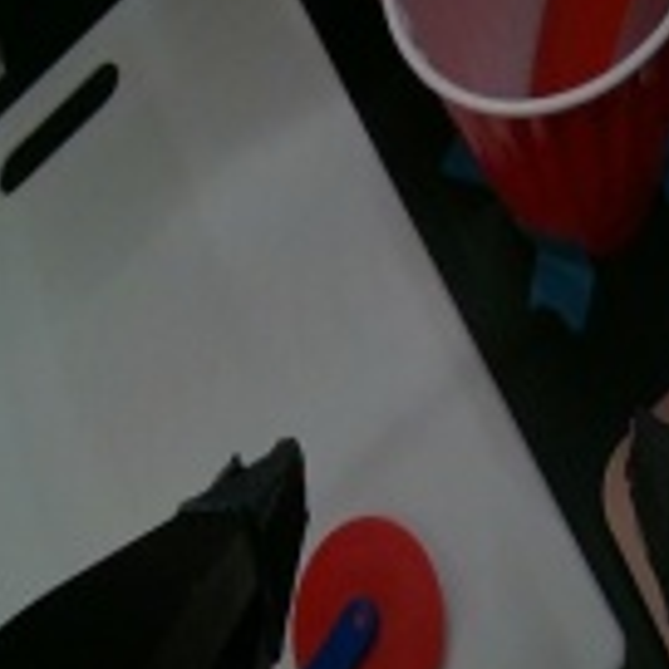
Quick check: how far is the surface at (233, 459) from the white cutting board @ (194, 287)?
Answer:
7.5 centimeters.
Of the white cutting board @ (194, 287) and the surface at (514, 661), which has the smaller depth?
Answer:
The surface at (514, 661).
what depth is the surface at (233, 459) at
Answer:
32.3 centimeters.
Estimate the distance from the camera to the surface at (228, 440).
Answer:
33.5 centimeters.
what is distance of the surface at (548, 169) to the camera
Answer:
22.7 centimeters.
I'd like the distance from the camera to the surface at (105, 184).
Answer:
41.2 centimeters.
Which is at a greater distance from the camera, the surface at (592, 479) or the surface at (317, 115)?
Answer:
The surface at (317, 115).
